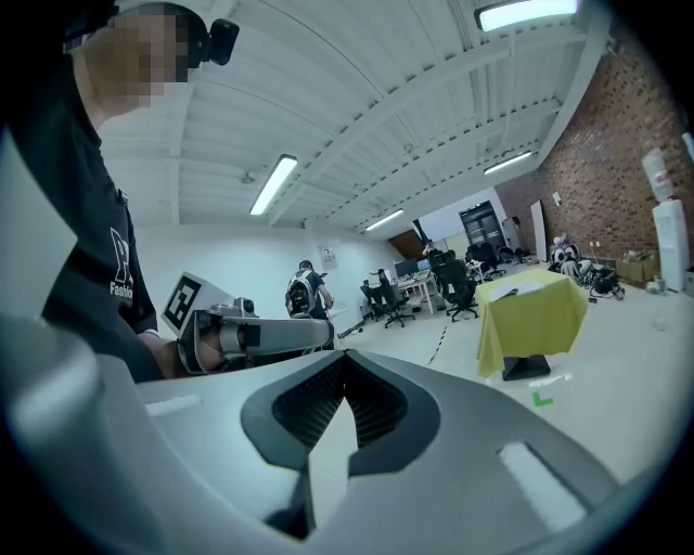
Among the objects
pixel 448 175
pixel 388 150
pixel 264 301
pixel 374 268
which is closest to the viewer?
pixel 388 150

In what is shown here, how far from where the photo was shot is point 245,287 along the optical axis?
8.358ft

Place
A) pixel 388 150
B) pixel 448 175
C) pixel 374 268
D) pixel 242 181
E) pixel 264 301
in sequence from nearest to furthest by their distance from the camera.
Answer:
pixel 242 181, pixel 388 150, pixel 264 301, pixel 448 175, pixel 374 268

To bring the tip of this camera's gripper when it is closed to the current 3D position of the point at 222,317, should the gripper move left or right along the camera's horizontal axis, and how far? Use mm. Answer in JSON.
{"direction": "left", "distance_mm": 111}

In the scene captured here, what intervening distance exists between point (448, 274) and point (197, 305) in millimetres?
2917

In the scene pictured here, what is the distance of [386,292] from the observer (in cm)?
323.3

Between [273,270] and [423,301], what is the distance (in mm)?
3604

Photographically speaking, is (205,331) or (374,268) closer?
(205,331)

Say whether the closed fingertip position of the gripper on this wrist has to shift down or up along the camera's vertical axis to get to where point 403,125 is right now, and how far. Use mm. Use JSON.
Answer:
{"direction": "up", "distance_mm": 2055}

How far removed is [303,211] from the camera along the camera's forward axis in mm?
3510

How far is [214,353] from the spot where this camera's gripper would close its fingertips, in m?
0.124

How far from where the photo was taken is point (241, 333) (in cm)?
12.9

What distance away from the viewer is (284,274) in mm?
3143

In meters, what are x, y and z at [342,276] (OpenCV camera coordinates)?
(-0.140, 0.134, 4.082)

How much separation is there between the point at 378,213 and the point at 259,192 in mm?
3590

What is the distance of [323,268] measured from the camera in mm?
3717

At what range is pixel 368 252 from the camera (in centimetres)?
530.5

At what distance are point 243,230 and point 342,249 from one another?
96.16 inches

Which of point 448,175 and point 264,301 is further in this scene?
point 448,175

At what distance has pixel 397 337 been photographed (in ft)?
8.745

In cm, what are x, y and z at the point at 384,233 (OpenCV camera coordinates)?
(128.4, -133.2, 559.6)

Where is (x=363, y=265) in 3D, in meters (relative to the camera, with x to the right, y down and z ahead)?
(0.487, -0.199, 4.938)

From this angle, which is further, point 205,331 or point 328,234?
point 328,234

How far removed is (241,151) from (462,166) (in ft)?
14.163

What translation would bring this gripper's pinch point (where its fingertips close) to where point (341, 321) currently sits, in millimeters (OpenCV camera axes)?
(-145, 1083, 3538)

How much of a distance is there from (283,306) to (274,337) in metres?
3.077

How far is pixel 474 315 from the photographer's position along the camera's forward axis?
7.471 ft
